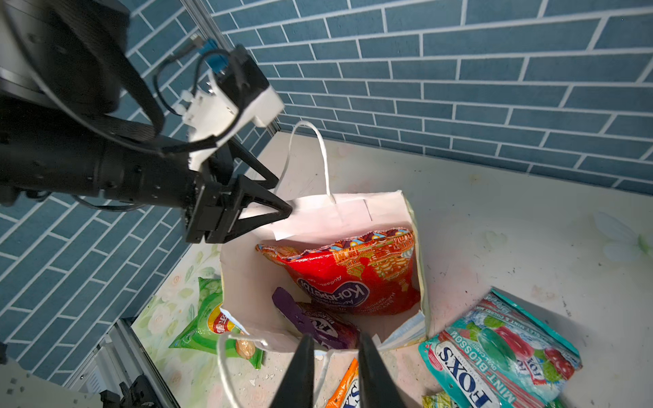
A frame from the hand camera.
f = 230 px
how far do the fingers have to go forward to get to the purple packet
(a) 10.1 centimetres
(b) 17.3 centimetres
(b) 17.3 centimetres
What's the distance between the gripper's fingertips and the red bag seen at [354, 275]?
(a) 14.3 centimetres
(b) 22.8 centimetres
(b) 22.8 centimetres
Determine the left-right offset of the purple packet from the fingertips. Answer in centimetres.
0.6 centimetres right
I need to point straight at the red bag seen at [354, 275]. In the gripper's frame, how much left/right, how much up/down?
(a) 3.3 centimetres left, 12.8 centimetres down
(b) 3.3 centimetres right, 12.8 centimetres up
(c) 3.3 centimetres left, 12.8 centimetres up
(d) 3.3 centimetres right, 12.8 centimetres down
(d) 3.3 centimetres right, 12.8 centimetres down
